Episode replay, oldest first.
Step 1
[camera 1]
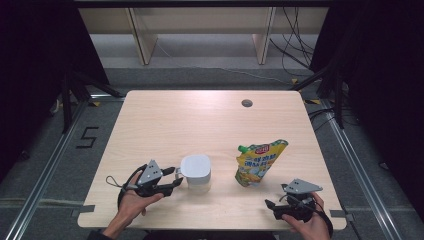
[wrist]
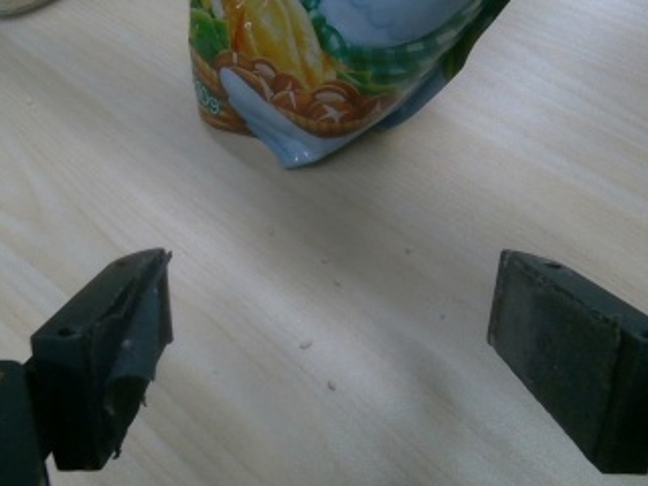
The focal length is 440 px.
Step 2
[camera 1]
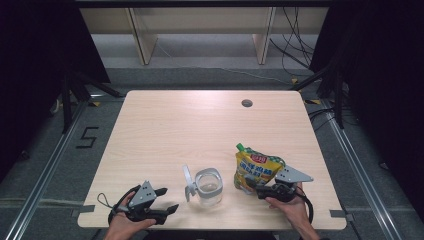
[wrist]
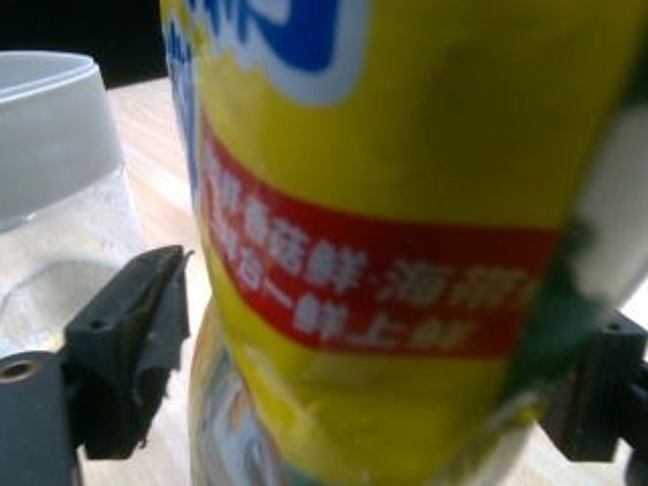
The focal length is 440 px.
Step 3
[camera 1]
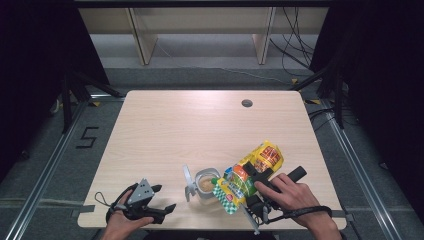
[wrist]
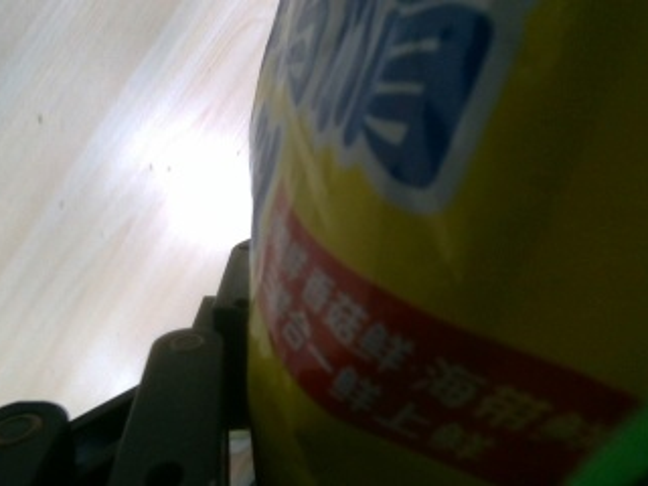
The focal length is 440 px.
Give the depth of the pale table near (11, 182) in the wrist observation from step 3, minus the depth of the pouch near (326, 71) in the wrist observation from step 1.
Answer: 5.6 centimetres.
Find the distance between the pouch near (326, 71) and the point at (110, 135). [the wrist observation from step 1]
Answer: 8.7 centimetres.
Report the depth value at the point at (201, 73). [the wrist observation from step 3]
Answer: 25.1 centimetres.
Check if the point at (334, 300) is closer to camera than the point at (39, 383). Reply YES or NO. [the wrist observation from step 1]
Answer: NO.
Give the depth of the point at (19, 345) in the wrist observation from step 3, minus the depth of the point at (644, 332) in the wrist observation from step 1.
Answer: 16.4 centimetres.
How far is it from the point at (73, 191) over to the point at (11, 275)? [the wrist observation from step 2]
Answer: 4.3 centimetres.
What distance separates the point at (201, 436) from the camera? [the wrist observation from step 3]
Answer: 6.0 centimetres.
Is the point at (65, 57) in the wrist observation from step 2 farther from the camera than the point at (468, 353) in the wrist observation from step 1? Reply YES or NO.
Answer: YES.
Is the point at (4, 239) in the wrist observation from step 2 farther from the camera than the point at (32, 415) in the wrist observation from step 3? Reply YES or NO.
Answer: YES.
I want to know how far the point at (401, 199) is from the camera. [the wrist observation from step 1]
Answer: 15.2 centimetres.
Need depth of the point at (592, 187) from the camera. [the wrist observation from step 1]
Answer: 16.0 centimetres.
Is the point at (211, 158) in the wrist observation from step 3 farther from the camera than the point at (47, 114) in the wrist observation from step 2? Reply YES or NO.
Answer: YES.
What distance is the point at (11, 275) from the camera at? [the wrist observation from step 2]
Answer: 14.8 centimetres.
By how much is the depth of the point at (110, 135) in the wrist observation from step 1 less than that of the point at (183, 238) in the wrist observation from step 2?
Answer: 7.6 centimetres.
